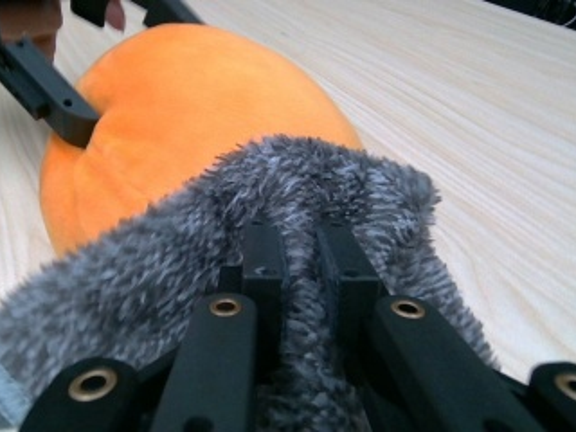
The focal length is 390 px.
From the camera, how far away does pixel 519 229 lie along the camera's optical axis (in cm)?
22.8

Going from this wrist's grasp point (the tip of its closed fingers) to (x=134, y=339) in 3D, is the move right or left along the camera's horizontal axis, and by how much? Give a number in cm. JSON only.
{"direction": "left", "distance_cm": 3.3}

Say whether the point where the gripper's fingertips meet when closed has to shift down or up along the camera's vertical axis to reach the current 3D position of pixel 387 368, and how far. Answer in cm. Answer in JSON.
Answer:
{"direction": "down", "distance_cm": 1.7}

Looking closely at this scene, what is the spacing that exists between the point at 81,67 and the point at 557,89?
1.323 ft

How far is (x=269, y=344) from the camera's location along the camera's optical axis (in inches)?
2.97

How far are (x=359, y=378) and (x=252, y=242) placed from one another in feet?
0.112

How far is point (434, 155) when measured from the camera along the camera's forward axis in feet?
0.887

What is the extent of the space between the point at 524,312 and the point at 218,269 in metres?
0.163

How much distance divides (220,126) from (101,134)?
45mm

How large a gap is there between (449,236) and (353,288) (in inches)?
6.54

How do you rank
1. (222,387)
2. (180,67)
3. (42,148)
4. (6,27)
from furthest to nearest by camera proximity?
(42,148) → (6,27) → (180,67) → (222,387)

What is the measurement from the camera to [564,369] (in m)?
0.060

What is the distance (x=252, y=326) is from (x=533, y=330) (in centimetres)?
17.2

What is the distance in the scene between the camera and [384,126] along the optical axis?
0.952 ft

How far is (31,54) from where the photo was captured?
0.409ft

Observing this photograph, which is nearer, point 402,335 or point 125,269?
point 402,335

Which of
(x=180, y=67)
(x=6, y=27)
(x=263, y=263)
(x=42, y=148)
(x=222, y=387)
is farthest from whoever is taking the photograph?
(x=42, y=148)

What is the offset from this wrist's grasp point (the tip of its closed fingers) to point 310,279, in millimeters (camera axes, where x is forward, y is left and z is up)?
(-24, -6, -8)

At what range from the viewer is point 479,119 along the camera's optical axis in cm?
30.3

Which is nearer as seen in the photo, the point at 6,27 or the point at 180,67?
the point at 180,67

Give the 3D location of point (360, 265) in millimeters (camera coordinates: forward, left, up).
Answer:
(77, -14, -10)

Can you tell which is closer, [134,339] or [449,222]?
[134,339]

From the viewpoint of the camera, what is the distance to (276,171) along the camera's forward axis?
0.105 meters

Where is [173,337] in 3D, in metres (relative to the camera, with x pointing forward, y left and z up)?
(0.086, 0.026, -0.027)

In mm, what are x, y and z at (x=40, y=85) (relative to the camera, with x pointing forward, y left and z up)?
(122, 82, 43)

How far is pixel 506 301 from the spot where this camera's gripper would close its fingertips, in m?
0.137

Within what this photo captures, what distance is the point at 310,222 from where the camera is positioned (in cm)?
9.9
